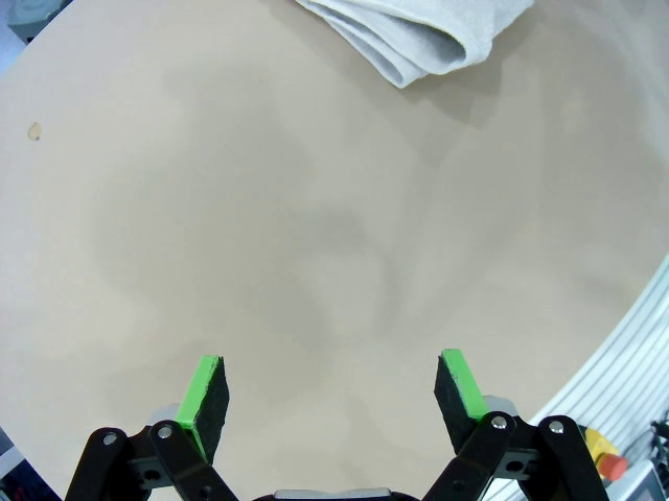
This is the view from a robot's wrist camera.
depth to the red button located at (607, 459)	375mm
the cream-white towel located at (408, 37) distance from viewpoint	270mm
the red button located at (607, 459)–the point at (356, 266) distance	474mm
the point at (263, 239) camera depth	271mm
est. distance the cream-white towel located at (408, 37) to the point at (245, 152)	164mm
camera range to the point at (347, 142)	272mm
point-to-point distance the point at (263, 239)–the point at (386, 428)	180mm
the point at (356, 266) camera depth	277mm
